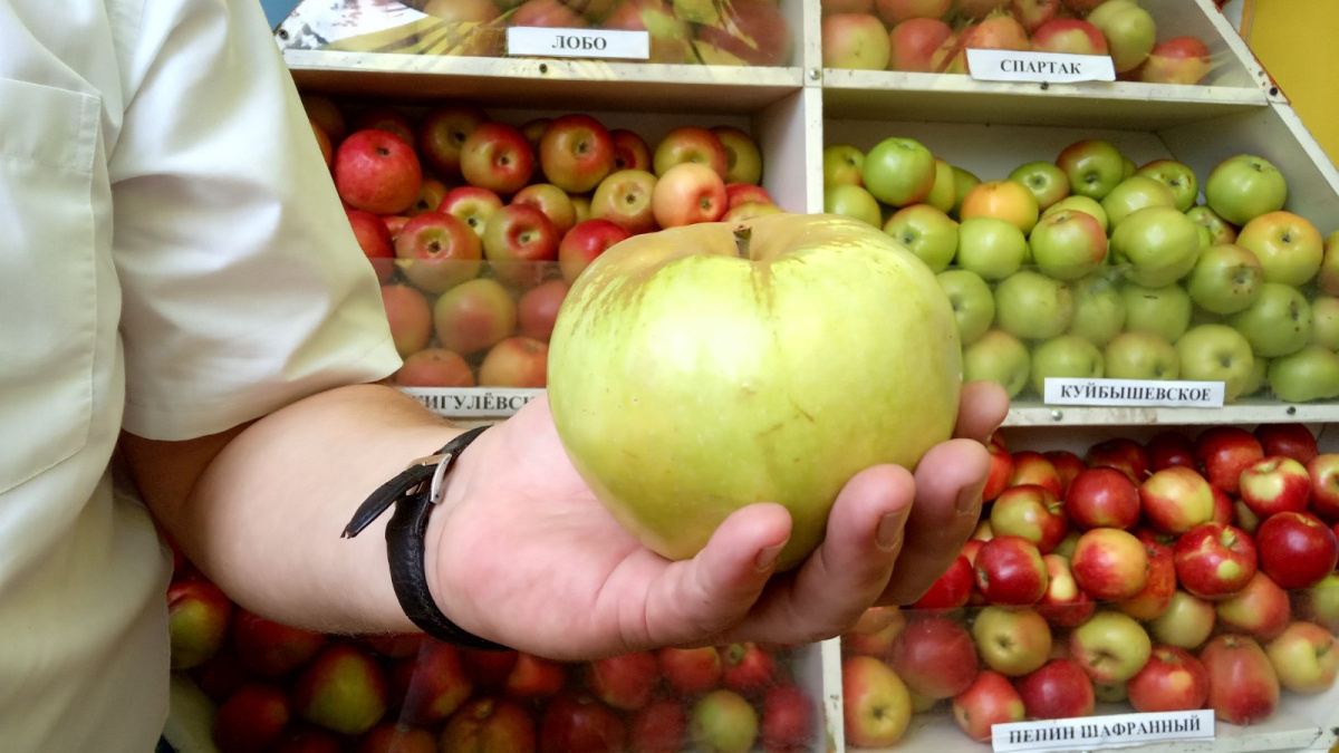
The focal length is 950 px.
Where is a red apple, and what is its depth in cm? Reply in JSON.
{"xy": [342, 691], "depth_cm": 62.6}
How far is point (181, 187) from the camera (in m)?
0.394
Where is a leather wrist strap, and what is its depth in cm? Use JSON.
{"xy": [411, 539], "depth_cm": 37.7}
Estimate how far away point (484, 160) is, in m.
0.825
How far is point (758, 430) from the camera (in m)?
0.288
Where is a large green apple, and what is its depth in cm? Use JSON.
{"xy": [749, 374], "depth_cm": 28.7}
